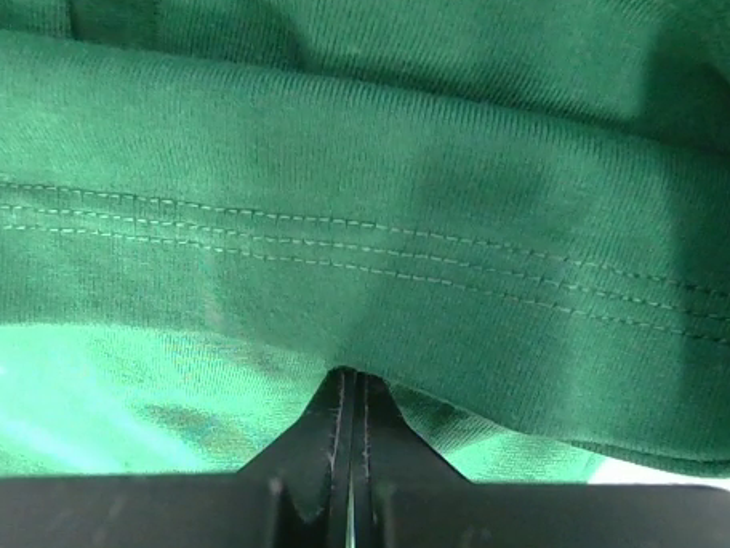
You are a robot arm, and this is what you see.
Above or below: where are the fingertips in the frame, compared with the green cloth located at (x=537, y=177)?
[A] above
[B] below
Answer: B
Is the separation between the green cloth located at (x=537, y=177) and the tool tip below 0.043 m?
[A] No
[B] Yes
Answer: A
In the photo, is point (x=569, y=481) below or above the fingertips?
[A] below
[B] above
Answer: A
